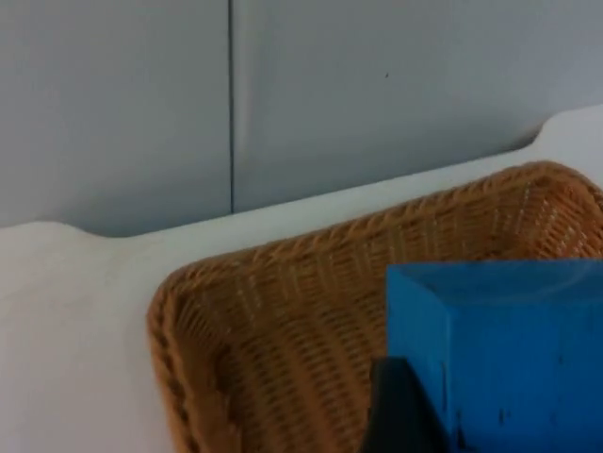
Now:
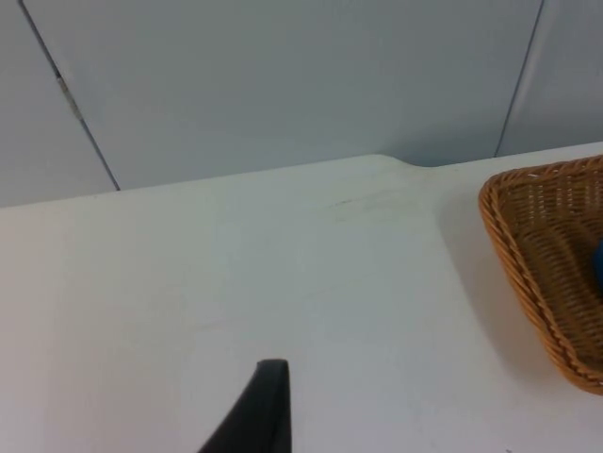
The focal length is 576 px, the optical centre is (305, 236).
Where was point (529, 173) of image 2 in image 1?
[232, 261]
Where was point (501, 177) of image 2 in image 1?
[186, 274]
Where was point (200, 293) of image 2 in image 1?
out of view
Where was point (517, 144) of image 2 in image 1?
[257, 193]
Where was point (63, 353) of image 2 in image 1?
out of view
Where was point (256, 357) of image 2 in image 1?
out of view
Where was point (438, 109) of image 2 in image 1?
[118, 157]
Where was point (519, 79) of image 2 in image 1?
[230, 114]
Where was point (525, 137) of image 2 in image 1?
[265, 184]
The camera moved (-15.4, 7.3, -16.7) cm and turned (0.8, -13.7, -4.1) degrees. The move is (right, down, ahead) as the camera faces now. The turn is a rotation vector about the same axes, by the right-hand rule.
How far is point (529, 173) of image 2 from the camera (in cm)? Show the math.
Match in image 1: (232, 261)
Lens distortion: small
With the camera's turn undone = (232, 261) rotated by (-0.8, 13.7, 4.1) degrees = (368, 269)
Shift in x = 368 − 529 = -161 px
Pixels from centre = 368 − 305 = 63 px
Depth = (focal length × move right − pixels from centre × move ahead) ÷ shift = (576 × (-15.4) − 63 × (-16.7)) ÷ (-161) = (-8870.4 − (-1052.1)) ÷ (-161) = -7818.3 ÷ (-161) = 48.6 cm
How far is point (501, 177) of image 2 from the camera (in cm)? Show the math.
Match in image 1: (186, 274)
Lens distortion: small
With the camera's turn undone = (186, 274) rotated by (-0.8, 13.7, 4.1) degrees = (323, 278)
Shift in x = 323 − 501 = -178 px
Pixels from centre = 323 − 305 = 18 px
Depth = (focal length × move right − pixels from centre × move ahead) ÷ shift = (576 × (-15.4) − 18 × (-16.7)) ÷ (-178) = (-8870.4 − (-300.6)) ÷ (-178) = -8569.8 ÷ (-178) = 48.1 cm
